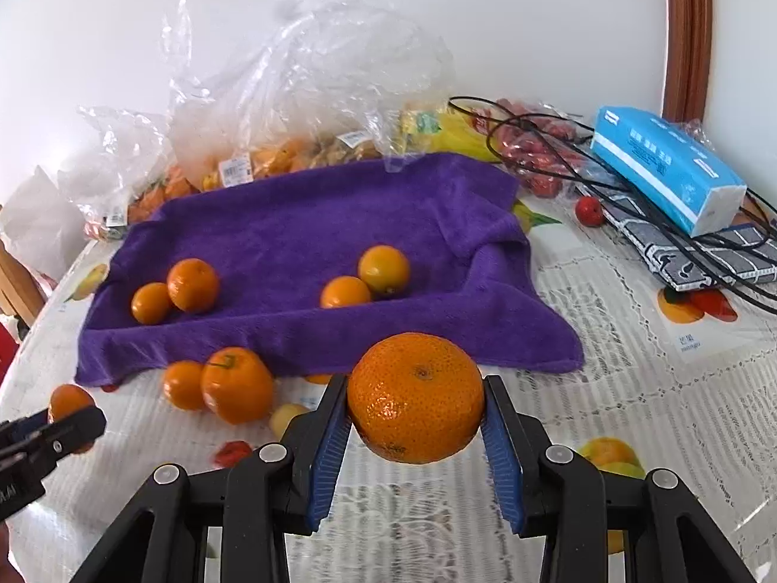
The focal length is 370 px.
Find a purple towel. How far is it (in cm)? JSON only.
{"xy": [276, 237], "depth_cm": 31.7}
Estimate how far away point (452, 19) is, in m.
0.39
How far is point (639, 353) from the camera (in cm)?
19.3
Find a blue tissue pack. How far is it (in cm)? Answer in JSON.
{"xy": [683, 178], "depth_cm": 23.5}
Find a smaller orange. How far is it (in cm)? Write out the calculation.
Position in the image: (344, 291)
Edge pixels: (321, 294), (368, 288)
Size in pixels = √((368 - 321)² + (294 - 288)²) = 47 px
Actual size ≈ 2.9 cm
Distance = focal length × actual size / size in pixels = 370 × 2.9 / 47 = 22.8 cm
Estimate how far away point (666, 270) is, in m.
0.22
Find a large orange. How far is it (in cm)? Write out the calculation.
Position in the image: (414, 390)
Edge pixels: (349, 406), (482, 389)
Size in pixels = √((482 - 349)² + (406 - 389)²) = 134 px
Actual size ≈ 3.9 cm
Distance = focal length × actual size / size in pixels = 370 × 3.9 / 134 = 10.8 cm
